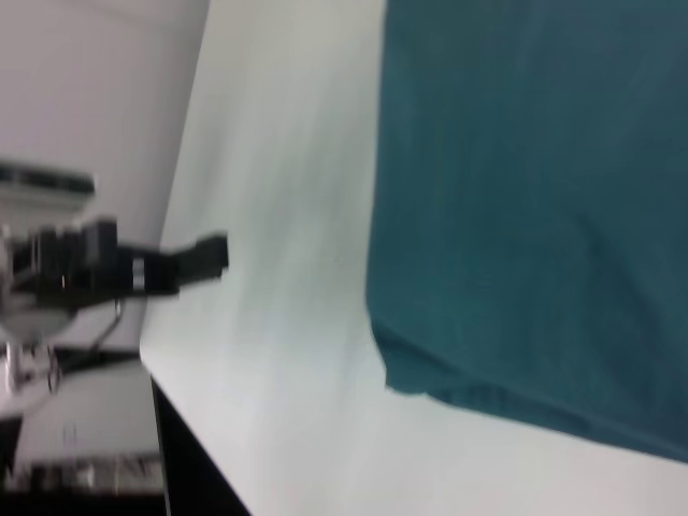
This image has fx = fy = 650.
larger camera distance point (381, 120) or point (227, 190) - point (227, 190)
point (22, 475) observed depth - 1566 mm
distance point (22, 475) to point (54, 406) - 177 mm
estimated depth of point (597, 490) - 258 mm
